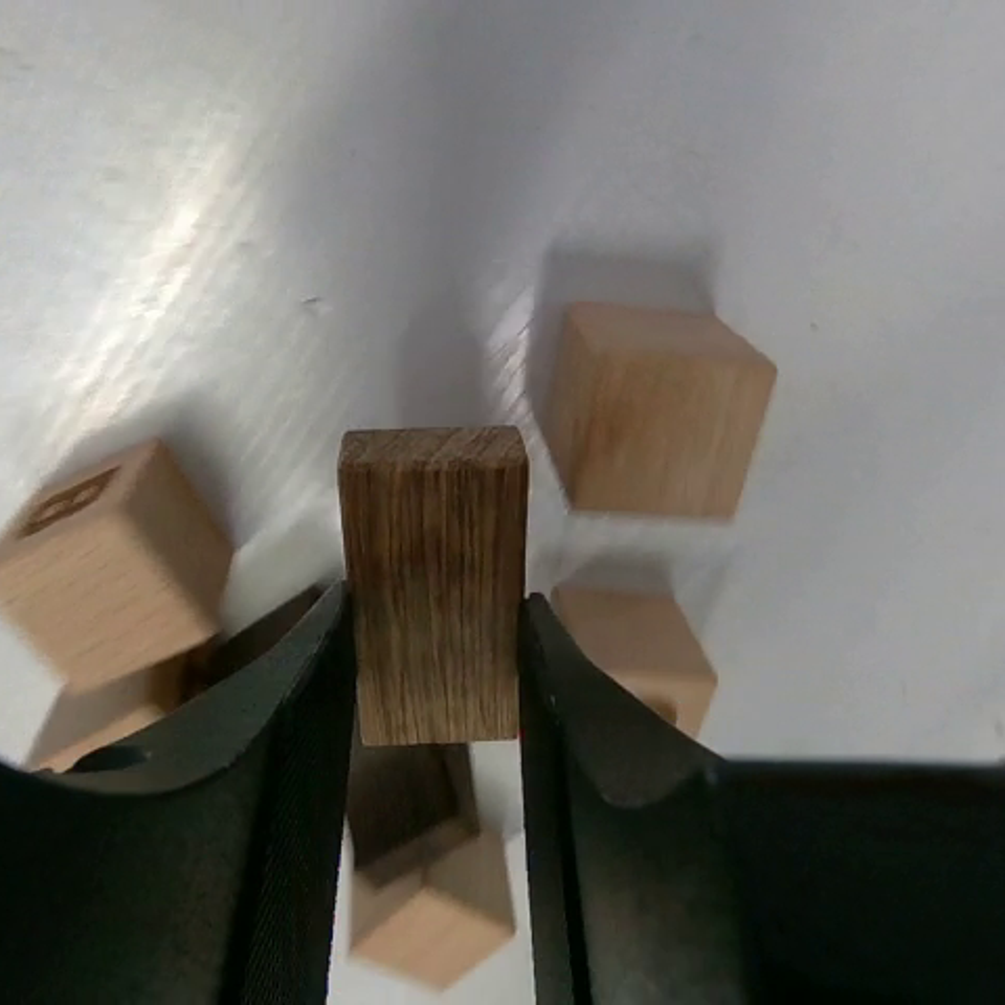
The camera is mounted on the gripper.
Splitting the picture with one vertical line so the plain tan cube at (109, 570) and the light brown block at (664, 392) land on different sides, which side gets the light brown block at (664, 392): left or right?
Answer:
Right
To set a cup down right next to the plain tan cube at (109, 570), which side of the image should it go on, right or left?
Answer:
Left
If the photo is trimmed a little at a time from the top, which of the plain tan cube at (109, 570) or the light brown block at (664, 392) gets cut off first?
Answer:
The light brown block
To crop the plain tan cube at (109, 570) out of the photo while keeping the light brown block at (664, 392), which edge should you trim from: top or bottom?
Answer:
Bottom
